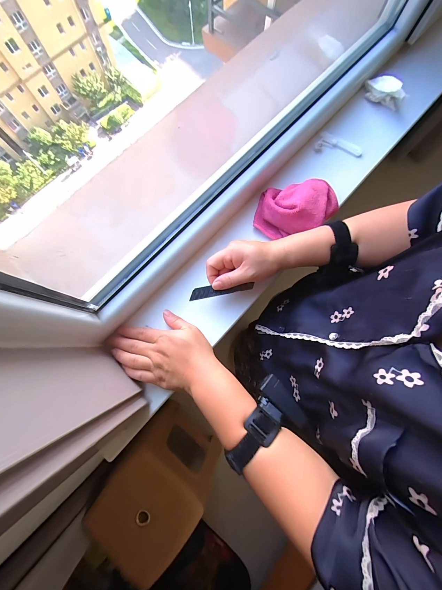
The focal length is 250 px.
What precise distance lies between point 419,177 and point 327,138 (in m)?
1.630

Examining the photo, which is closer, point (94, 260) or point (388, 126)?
point (94, 260)

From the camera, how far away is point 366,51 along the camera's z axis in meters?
0.438

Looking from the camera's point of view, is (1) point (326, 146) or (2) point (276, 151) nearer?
(2) point (276, 151)

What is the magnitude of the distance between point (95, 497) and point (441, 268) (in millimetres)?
980

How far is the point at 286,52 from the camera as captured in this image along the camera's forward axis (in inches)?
20.13

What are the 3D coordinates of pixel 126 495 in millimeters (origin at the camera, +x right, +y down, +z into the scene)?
(-287, 607, 762)

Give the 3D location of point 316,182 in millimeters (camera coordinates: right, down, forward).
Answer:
(164, -193, 417)

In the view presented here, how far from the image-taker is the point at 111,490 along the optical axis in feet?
2.473

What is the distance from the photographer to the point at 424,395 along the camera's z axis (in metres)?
0.179

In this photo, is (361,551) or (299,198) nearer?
(361,551)

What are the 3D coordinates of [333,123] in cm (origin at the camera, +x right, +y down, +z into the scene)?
(21.6, -33.0, 46.6)

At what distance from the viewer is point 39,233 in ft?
1.515

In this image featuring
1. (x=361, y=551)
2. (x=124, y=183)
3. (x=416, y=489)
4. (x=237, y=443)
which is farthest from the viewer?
(x=124, y=183)

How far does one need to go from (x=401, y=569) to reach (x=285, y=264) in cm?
29.9

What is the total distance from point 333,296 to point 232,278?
0.451ft

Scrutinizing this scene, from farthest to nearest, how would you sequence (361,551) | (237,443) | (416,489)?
(237,443) → (361,551) → (416,489)

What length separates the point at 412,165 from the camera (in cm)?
151.5

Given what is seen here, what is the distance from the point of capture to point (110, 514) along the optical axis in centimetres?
74.4

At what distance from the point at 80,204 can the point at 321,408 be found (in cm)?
51.6

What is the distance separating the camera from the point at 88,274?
1.340 ft

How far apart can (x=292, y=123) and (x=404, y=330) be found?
381 mm

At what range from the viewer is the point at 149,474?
0.778 meters
